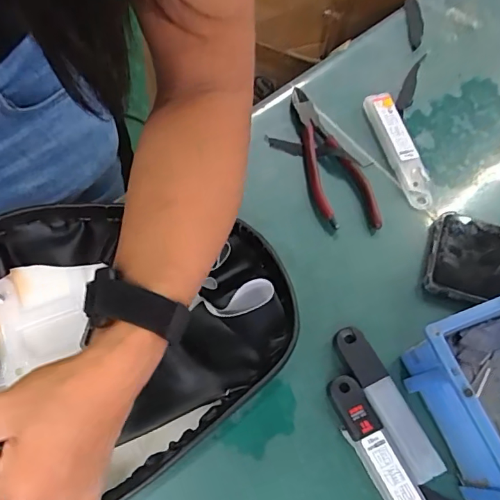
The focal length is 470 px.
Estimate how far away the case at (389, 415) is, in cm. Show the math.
Edges: (341, 329), (433, 478)
Real size across the view ≈ 14.1 cm
Apparent size = sqrt((433 - 341)^2 + (478 - 329)^2) = 175 px
Depth = focal length * real size / apparent size = 470 * 14.1 / 175 = 37.9 cm
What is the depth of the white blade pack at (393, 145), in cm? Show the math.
Edges: (372, 95), (428, 210)
Real size across the view ≈ 12.3 cm
Apparent size = sqrt((428 - 372)^2 + (210 - 95)^2) = 128 px
Depth = focal length * real size / apparent size = 470 * 12.3 / 128 = 45.2 cm
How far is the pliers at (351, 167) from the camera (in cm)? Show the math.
Edges: (295, 87), (377, 230)
Real size across the view ≈ 15.8 cm
Apparent size = sqrt((377 - 295)^2 + (230 - 87)^2) = 165 px
Depth = focal length * real size / apparent size = 470 * 15.8 / 165 = 45.0 cm
